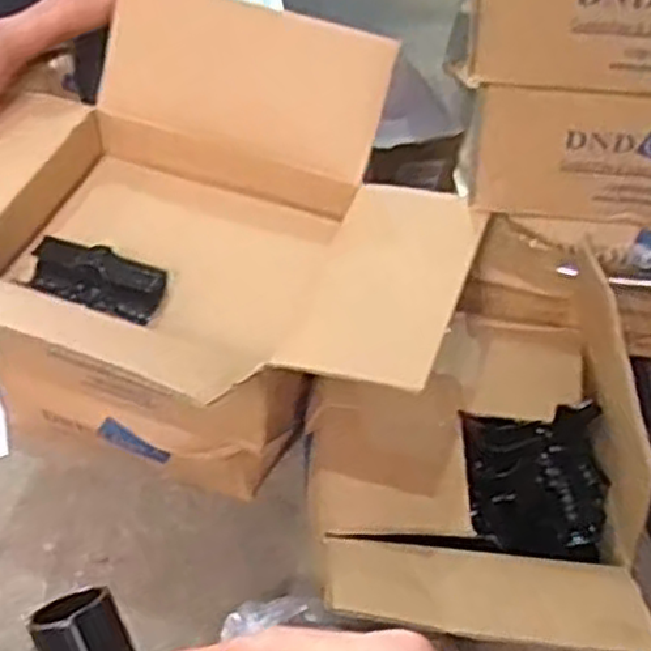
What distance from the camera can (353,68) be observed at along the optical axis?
0.98m

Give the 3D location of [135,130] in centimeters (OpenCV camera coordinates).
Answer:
(-20.4, -20.3, 103.8)

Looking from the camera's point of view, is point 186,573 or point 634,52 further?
point 186,573

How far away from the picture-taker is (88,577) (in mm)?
926

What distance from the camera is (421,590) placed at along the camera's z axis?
0.74 meters

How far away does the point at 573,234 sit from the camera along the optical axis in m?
0.93

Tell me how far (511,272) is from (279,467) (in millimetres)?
326

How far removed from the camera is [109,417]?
0.96 m

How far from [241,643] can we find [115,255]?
69.0cm

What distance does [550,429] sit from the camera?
0.93 m

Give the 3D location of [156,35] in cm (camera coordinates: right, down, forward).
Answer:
(-17.4, -28.9, 101.0)

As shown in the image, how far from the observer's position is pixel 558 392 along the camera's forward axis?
3.217 feet

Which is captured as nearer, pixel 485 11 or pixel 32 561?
pixel 485 11

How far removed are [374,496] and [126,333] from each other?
0.876 feet

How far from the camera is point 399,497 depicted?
0.85 m

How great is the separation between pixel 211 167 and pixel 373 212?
0.643 feet

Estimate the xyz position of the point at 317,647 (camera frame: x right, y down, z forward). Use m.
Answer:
(-0.003, 0.106, 0.297)

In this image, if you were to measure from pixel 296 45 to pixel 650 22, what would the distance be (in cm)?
35.0

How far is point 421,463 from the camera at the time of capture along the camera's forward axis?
2.920 feet

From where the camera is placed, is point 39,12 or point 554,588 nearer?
point 554,588

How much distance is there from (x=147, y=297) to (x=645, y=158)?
0.47 metres
